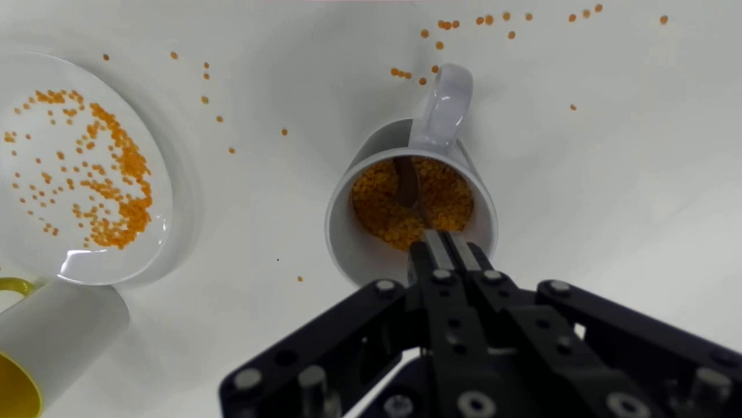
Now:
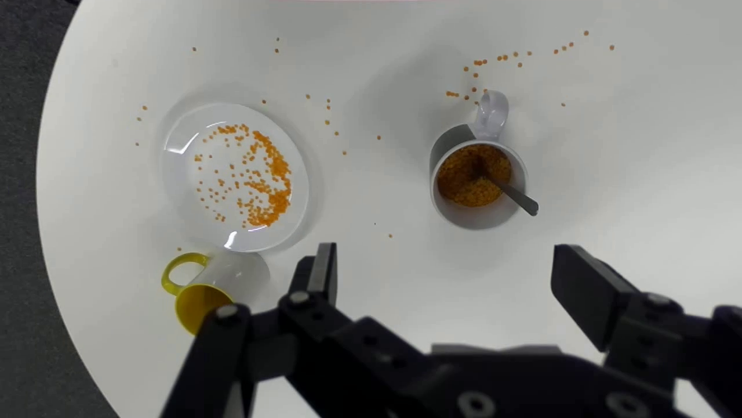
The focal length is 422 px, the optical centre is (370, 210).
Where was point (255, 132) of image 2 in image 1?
[93, 106]
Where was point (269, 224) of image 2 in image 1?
[122, 246]
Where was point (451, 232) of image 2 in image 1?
hidden
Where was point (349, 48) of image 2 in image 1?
out of view
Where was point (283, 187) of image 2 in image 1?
[140, 193]
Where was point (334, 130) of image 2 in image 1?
[216, 114]
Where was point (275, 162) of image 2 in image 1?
[126, 154]
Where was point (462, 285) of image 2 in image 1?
hidden
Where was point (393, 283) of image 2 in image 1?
hidden
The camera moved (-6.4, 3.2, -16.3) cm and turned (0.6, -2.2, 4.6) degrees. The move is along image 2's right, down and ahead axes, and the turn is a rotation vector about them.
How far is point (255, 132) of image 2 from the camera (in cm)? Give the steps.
Same point in image 1: (93, 106)
Lens distortion: small
Without the rotation = (93, 106) rotated by (-0.6, 2.2, -4.6) degrees = (109, 134)
Parallax in x = 109 − 255 = -146 px
Pixels from centre = 109 − 370 = -261 px
Depth = (focal length × move right − pixels from centre × move ahead) / parallax = (422 × (-6.4) − (-261) × (-16.3)) / (-146) = (-2700.8 − 4254.3) / (-146) = -6955.1 / (-146) = 47.6 cm
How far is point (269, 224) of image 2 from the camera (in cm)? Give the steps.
Same point in image 1: (122, 246)
Lens distortion: small
Without the rotation = (122, 246) rotated by (-0.6, 2.2, -4.6) degrees = (147, 268)
Parallax in x = 147 − 269 = -122 px
Pixels from centre = 147 − 370 = -223 px
Depth = (focal length × move right − pixels from centre × move ahead) / parallax = (422 × (-6.4) − (-223) × (-16.3)) / (-122) = (-2700.8 − 3634.9) / (-122) = -6335.7 / (-122) = 51.9 cm
